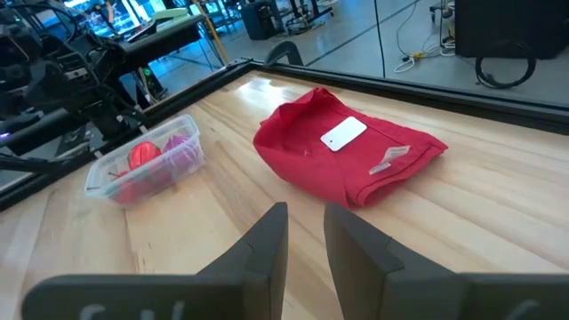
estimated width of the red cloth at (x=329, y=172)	16.2 cm.
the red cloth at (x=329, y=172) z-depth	29.0 cm.
